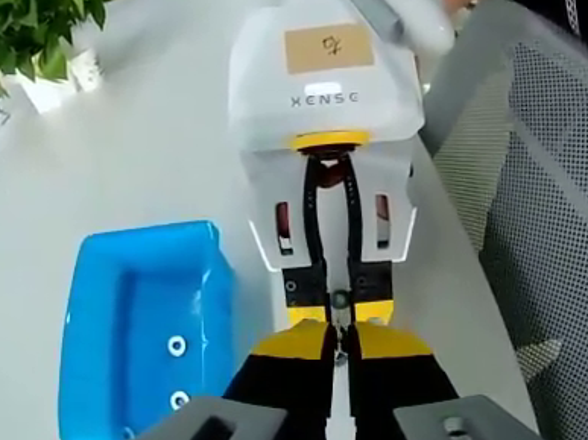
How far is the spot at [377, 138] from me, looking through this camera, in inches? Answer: about 3.9 in
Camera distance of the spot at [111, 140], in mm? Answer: about 378 mm
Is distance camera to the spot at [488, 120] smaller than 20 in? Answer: yes
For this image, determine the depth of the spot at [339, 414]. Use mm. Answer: about 175 mm
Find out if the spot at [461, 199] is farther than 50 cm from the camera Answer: no
